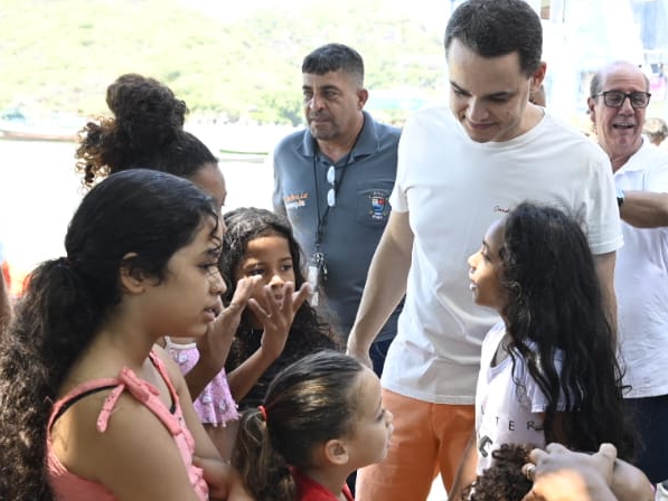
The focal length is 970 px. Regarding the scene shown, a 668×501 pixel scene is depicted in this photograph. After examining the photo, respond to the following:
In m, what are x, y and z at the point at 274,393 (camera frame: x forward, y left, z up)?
(2.03, 0.12, -0.30)

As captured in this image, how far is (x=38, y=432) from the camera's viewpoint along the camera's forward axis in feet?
5.59

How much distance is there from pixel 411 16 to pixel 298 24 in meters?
7.40

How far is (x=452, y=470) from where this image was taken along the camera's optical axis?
9.15ft

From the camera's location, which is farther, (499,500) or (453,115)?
(453,115)

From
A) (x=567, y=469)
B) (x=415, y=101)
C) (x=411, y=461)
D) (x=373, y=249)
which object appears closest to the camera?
(x=567, y=469)

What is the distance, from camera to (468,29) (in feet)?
8.59

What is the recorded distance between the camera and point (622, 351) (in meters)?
3.36

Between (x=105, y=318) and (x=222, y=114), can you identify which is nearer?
(x=105, y=318)

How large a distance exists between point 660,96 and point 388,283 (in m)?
18.9

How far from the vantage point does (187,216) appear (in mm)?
1780

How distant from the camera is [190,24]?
183ft

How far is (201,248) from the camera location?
1.80 metres

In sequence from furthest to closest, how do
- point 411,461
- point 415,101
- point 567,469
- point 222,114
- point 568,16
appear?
1. point 222,114
2. point 415,101
3. point 568,16
4. point 411,461
5. point 567,469

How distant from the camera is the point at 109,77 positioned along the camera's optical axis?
45.2m

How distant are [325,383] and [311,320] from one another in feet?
2.98

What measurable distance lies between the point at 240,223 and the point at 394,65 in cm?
5223

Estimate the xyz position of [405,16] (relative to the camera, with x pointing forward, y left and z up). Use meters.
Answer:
(62.86, -4.67, 14.91)

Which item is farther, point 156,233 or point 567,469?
point 156,233

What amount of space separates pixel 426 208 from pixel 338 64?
4.86 ft

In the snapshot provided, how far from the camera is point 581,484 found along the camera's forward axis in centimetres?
143

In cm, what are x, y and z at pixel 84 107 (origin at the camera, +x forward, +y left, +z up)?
(4166, 1005, 575)

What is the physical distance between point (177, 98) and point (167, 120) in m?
0.11
